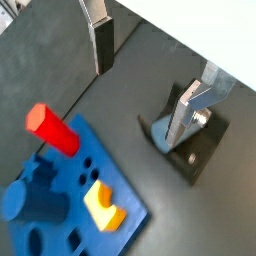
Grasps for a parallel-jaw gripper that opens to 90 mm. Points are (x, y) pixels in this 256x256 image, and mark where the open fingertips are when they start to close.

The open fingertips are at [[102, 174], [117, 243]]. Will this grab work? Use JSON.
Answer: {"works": true}

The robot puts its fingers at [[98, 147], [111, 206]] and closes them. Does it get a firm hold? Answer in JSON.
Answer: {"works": false, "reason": "finger_hits_object"}

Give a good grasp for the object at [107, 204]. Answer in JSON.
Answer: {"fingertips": [[96, 223], [115, 196]]}

